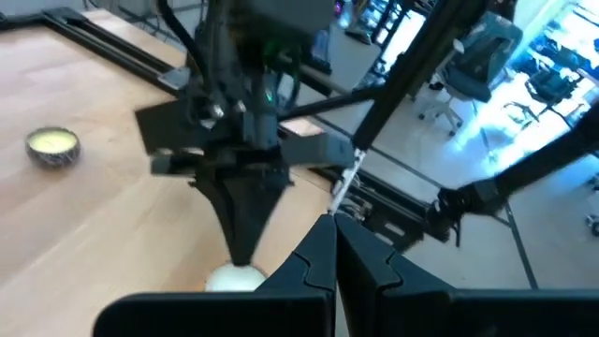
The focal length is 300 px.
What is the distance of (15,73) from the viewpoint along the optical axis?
0.539 metres

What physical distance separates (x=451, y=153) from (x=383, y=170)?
1.174 m

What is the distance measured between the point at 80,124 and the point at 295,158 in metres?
0.496

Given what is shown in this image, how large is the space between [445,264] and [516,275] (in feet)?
2.173

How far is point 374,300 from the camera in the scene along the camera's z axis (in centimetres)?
6.1

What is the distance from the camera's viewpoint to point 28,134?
46.6cm

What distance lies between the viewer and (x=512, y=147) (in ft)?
12.952

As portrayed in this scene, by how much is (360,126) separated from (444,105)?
3576mm

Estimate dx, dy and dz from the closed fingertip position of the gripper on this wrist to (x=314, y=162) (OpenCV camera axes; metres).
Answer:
(-0.002, -0.025, 0.089)

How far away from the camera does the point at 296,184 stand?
407 mm

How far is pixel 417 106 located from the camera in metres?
3.672

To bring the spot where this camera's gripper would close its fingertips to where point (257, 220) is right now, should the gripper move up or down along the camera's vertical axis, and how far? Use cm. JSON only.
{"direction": "down", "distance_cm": 2.1}

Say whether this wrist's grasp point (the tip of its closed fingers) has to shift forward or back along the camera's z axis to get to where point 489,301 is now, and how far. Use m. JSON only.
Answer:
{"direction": "back", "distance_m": 0.075}

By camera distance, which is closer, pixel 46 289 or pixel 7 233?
pixel 46 289

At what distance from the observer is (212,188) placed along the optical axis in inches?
9.58

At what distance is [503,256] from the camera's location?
2.218m

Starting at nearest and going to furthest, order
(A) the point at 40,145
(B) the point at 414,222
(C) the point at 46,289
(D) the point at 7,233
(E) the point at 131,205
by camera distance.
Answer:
(C) the point at 46,289 → (E) the point at 131,205 → (D) the point at 7,233 → (A) the point at 40,145 → (B) the point at 414,222

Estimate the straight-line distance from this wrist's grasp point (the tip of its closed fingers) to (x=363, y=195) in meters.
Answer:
0.575

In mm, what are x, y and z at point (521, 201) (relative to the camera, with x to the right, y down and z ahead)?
(2210, 303, 3015)

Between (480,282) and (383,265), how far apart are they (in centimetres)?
227.9

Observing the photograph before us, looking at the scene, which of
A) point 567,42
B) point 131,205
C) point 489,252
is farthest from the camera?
point 567,42

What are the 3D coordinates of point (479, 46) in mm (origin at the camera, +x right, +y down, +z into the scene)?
(1858, -1310, 3136)

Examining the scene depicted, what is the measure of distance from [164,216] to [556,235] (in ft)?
11.624

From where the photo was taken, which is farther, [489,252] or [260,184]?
[489,252]

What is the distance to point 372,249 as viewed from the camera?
0.076m

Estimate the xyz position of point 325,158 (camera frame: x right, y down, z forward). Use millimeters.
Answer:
(15, -8, 198)

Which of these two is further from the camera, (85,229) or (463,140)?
(463,140)
